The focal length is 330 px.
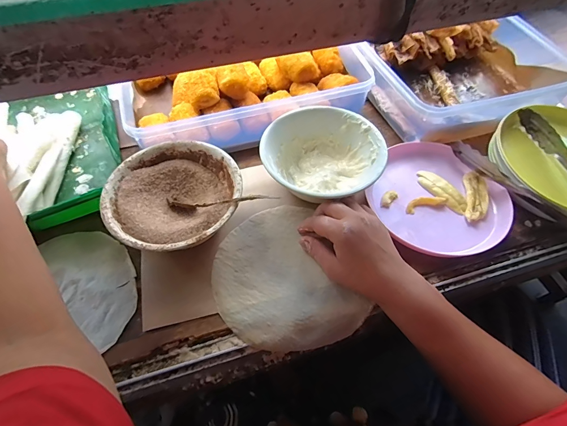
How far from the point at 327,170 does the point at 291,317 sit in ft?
0.69

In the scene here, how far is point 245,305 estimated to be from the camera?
36.0cm

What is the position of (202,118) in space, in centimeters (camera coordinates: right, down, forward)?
(-11.7, -13.5, 47.4)

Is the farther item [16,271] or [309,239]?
[309,239]

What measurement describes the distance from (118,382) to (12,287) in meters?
0.14

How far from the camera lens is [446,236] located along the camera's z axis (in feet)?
1.37

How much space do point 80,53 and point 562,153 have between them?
21.00 inches

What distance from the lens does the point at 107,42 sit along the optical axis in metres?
0.10

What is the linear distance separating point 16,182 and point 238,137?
0.29m

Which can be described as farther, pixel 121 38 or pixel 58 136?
pixel 58 136

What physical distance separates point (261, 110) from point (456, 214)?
0.31m

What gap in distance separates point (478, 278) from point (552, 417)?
0.14 m

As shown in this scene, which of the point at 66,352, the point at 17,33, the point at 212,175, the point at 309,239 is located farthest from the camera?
the point at 212,175

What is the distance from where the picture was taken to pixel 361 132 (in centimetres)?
44.9

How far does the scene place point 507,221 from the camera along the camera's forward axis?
40.0cm

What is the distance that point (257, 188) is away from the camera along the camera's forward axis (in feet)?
1.54

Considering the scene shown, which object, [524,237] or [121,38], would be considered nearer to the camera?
[121,38]

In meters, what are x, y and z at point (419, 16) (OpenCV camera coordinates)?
(0.050, -0.072, 0.122)

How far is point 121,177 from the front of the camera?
0.40m

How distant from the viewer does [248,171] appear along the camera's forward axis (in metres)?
0.48

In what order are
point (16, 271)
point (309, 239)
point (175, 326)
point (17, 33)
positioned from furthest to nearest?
point (309, 239), point (175, 326), point (16, 271), point (17, 33)

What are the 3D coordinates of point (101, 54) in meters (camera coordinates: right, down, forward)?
(-0.055, -0.048, 0.100)

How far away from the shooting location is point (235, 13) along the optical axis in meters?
0.10
